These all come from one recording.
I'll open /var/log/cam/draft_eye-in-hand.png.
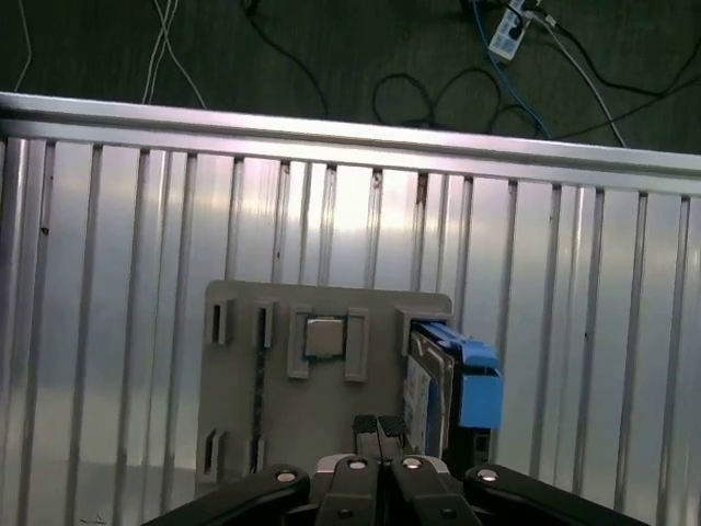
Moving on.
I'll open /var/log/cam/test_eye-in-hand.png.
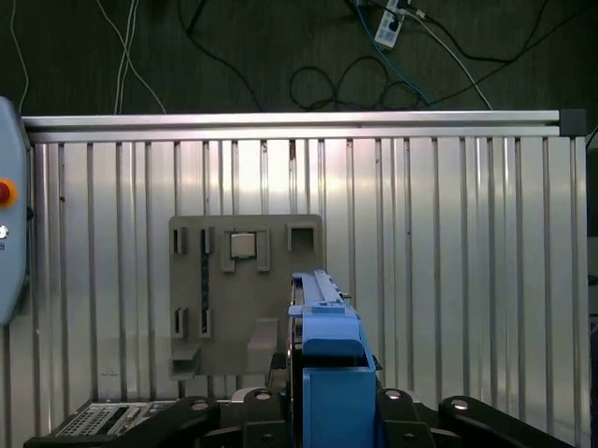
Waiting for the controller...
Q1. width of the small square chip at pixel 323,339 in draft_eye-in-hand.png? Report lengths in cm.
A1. About 3.1cm.

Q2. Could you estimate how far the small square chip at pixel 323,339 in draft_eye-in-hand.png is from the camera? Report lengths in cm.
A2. 35.7cm or so.

